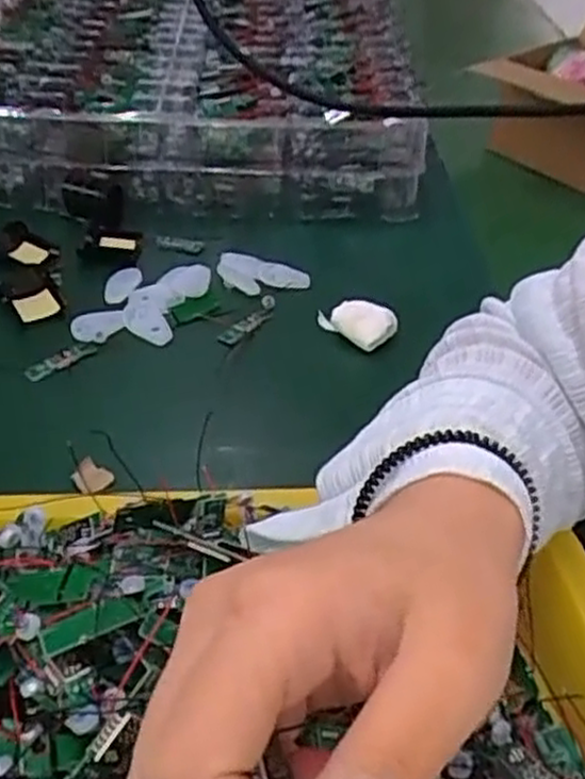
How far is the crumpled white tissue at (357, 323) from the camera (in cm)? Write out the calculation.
Edges: (319, 310), (381, 345)
Actual span: about 4.4 cm
Span in pixels = sqrt((381 - 319)^2 + (345 - 310)^2) = 71 px
Focal length: about 800 px
Distance from the camera = focal length * actual span / span in pixels = 800 * 4.4 / 71 = 49.6 cm
